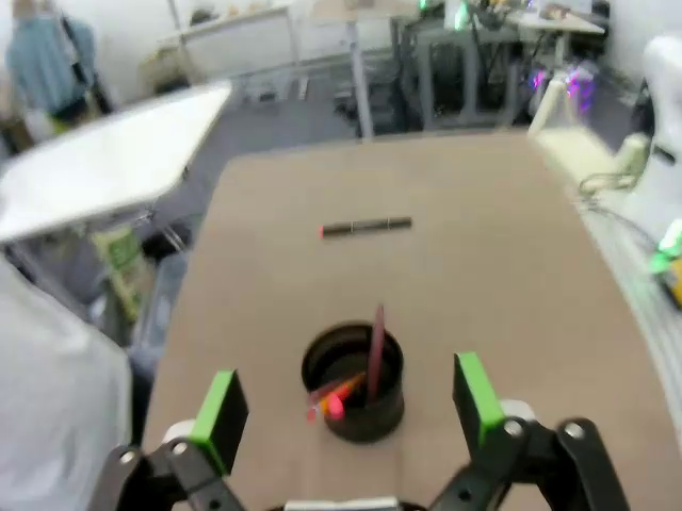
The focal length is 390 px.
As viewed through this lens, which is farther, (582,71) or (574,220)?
(582,71)

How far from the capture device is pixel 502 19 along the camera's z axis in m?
1.836

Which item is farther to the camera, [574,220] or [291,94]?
[291,94]

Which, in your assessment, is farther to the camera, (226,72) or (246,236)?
(226,72)

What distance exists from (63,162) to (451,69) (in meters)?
2.336

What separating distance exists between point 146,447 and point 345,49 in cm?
395.4

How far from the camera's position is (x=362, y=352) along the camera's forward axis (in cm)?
35.8

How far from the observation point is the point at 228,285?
0.511 m

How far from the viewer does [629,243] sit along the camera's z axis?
0.623 m

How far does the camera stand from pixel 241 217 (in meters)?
0.609

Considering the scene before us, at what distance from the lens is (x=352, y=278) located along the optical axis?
49.2 cm

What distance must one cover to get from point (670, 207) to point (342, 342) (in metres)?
0.653

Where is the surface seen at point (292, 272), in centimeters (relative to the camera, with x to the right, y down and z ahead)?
(-6.8, 1.0, 51.3)

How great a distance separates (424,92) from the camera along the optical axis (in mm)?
1997

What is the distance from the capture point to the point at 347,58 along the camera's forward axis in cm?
359.0

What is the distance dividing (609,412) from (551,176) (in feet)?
1.350

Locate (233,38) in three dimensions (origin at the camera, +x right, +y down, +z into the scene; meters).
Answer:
(-1.095, -2.256, 3.310)

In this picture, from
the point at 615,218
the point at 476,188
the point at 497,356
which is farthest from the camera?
the point at 615,218

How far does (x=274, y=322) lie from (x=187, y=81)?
3518mm

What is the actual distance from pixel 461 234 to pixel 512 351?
0.617 ft

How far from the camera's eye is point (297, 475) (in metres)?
0.334

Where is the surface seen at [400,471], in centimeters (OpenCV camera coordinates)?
(5.3, 19.4, 32.5)

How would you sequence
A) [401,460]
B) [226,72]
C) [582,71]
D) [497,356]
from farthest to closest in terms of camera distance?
[226,72] → [582,71] → [497,356] → [401,460]
